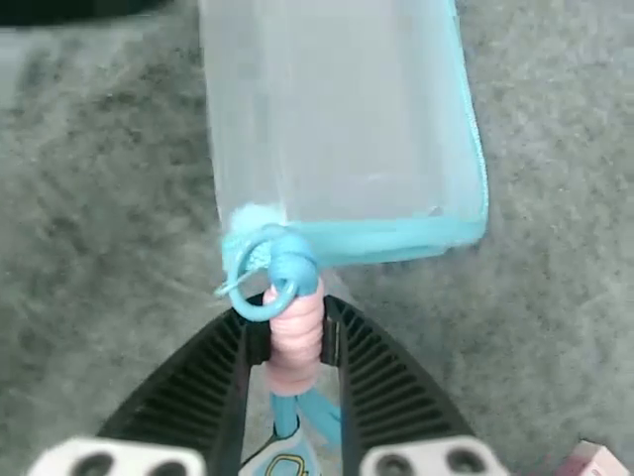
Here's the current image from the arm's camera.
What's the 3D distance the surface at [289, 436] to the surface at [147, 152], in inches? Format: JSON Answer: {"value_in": 5.0}
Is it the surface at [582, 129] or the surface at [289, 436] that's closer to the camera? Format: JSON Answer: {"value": "surface at [289, 436]"}
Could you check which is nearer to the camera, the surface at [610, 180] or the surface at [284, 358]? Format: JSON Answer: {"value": "surface at [284, 358]"}
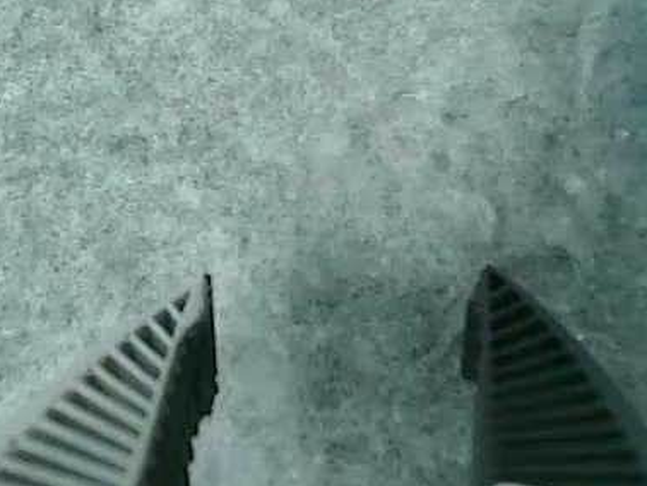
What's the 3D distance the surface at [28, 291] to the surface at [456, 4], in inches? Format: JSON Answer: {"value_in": 4.2}
